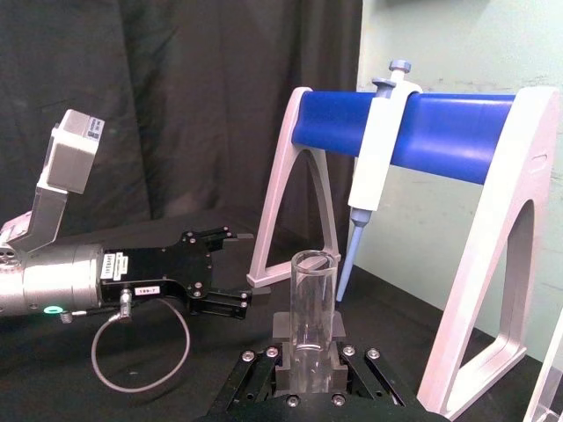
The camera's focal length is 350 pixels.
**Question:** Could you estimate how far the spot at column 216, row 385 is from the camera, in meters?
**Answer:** approx. 0.344 meters

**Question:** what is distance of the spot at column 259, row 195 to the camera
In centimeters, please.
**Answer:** approx. 84.8 centimeters

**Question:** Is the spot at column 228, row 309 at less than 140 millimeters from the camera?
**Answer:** no

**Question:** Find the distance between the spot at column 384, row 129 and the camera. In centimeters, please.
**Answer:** approx. 30.9 centimeters

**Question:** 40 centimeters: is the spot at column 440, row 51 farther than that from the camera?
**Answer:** yes

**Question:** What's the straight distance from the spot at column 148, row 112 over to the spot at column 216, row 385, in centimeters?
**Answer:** approx. 52.5 centimeters

